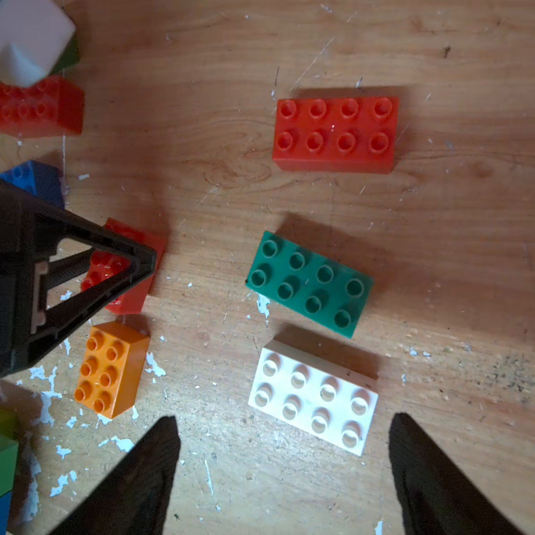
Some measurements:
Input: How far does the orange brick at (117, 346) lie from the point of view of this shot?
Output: Roughly 19.2 cm.
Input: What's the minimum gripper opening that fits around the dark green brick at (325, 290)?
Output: Roughly 3.1 cm.
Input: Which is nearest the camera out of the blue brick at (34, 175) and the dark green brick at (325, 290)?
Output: The dark green brick.
